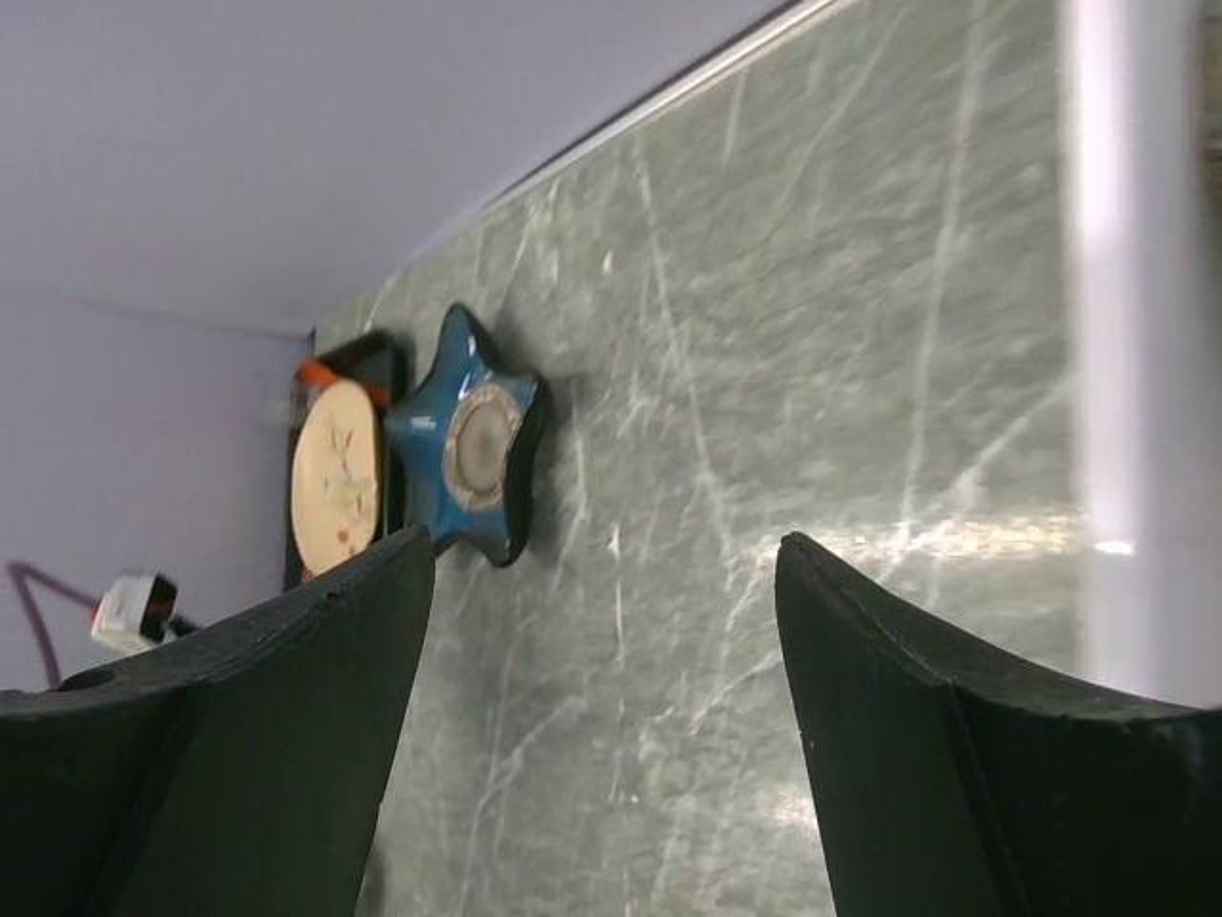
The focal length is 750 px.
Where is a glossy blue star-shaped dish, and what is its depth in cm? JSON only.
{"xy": [464, 430], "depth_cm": 61.1}
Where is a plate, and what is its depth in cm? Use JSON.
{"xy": [333, 505], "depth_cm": 78.6}
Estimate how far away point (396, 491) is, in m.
0.70
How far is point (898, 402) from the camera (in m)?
0.37
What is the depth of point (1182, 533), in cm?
28.6
